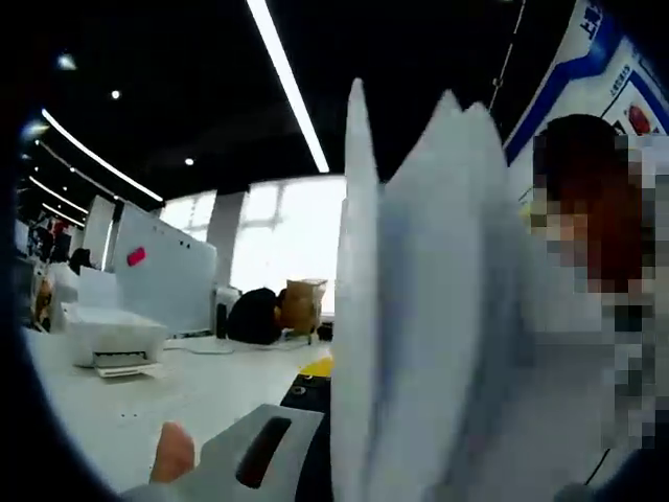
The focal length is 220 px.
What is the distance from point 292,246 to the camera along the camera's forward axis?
2.721 meters

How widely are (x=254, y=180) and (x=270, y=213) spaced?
0.706 metres

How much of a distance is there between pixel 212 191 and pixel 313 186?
6.233 feet

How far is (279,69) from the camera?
1163 mm

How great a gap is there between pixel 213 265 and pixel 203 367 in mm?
954

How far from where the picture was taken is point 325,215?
2.780 metres

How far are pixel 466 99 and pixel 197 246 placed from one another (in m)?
2.666

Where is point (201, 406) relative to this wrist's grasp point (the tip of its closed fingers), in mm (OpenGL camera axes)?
(-361, -319, -209)

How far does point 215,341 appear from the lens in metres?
1.023

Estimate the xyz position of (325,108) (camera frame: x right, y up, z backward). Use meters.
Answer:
(-0.288, 1.518, -1.959)

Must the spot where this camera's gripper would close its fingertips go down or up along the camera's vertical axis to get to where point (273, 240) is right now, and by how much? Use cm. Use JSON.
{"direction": "up", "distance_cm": 21.1}

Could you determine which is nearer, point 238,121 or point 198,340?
point 198,340

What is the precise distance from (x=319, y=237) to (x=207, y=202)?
2255mm

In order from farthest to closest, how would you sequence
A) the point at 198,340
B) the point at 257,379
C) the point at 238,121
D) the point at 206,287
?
the point at 238,121
the point at 206,287
the point at 198,340
the point at 257,379

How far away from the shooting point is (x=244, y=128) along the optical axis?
6.874 feet

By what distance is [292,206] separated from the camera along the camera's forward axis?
2.876 metres

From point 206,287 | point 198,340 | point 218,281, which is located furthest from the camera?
point 218,281

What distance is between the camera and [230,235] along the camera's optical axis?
9.415 feet

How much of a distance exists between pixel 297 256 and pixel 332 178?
1178 mm

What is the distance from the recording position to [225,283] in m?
2.683

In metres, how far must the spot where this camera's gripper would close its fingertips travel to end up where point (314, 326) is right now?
1.609

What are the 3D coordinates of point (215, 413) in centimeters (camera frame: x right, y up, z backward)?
(-31.4, -36.9, -32.7)

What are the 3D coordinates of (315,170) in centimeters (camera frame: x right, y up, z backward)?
(-53.6, 115.2, -295.5)

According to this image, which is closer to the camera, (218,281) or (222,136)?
(222,136)

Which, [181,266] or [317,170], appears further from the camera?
[317,170]

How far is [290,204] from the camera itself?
289.1cm
